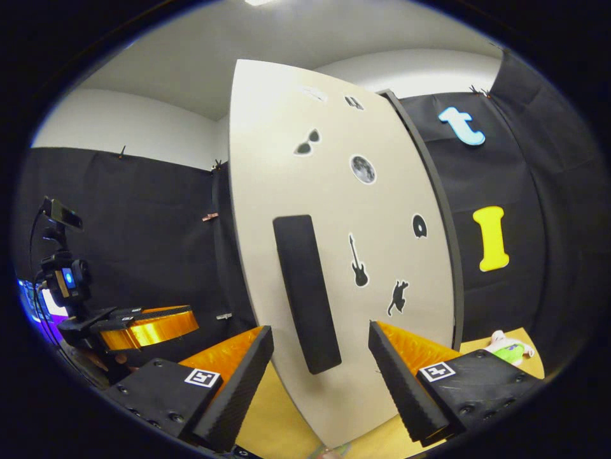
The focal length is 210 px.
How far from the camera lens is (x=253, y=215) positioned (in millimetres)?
159

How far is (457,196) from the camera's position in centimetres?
67.4

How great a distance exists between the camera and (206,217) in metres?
1.241

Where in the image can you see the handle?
(307, 292)

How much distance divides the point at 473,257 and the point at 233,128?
0.933 m

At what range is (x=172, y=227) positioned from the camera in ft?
3.620

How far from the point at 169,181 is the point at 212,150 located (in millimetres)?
553

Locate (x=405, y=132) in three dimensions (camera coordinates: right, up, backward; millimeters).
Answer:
(212, 240, -357)

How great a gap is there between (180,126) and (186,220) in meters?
1.147

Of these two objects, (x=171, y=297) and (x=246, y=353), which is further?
(x=171, y=297)

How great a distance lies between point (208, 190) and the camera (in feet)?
4.359

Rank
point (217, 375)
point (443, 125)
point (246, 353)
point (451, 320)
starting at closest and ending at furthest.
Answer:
point (217, 375) → point (246, 353) → point (451, 320) → point (443, 125)

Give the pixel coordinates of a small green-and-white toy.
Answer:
[506, 347]

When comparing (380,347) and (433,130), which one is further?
(433,130)

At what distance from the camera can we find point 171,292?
0.998 m

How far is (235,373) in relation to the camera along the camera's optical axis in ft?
0.237

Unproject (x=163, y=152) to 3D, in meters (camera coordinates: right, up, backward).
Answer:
(-1.181, 0.730, -1.273)

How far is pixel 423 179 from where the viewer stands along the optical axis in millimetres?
339

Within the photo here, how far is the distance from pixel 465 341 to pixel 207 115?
9.341 feet
